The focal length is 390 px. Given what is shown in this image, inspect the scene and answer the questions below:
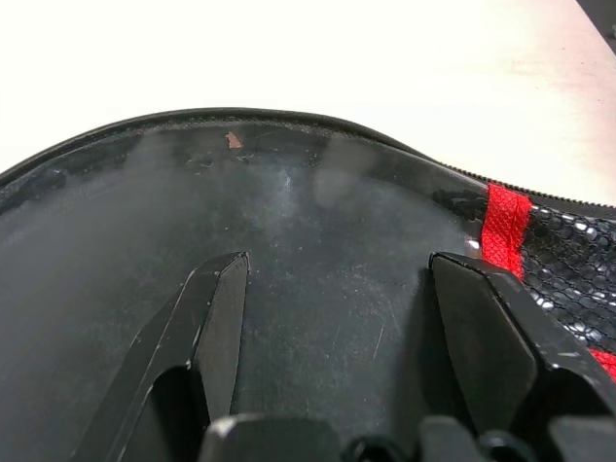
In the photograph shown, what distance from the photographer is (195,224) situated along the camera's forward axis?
0.120m

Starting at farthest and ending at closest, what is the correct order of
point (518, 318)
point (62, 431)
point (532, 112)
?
point (532, 112) → point (62, 431) → point (518, 318)

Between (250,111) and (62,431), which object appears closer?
(62,431)

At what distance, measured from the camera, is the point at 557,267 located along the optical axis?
0.101 meters

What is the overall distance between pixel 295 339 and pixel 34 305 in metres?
0.073

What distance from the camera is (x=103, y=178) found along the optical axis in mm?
131

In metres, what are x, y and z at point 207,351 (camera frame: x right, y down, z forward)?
(-0.017, 0.021, 0.066)

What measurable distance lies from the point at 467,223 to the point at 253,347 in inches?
2.75

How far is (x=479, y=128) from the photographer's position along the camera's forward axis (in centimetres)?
16.4

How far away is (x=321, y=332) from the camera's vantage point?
0.326 feet

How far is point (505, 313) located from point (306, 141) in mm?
88

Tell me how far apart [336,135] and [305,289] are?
0.056 meters

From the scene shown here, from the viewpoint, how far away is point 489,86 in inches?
7.25

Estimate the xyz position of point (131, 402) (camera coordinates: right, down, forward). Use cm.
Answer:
(-2.5, 2.4, 5.4)

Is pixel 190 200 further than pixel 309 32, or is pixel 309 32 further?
pixel 309 32

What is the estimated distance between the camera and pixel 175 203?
0.409ft

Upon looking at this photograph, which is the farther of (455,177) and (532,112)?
(532,112)

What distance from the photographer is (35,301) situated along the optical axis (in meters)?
0.107

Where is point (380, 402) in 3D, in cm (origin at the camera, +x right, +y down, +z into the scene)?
(1.7, 4.0, 8.9)

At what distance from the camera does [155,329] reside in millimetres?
66

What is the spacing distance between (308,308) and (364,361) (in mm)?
20

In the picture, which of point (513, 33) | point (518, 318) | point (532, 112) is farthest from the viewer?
point (513, 33)

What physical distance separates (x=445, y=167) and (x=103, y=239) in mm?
107
